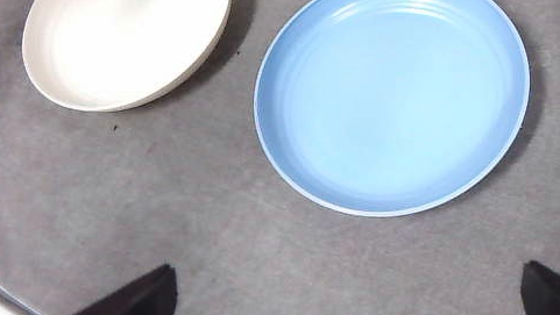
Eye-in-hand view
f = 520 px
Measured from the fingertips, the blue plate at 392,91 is 0.289 meters away.
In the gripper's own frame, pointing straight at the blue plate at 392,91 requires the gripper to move down.
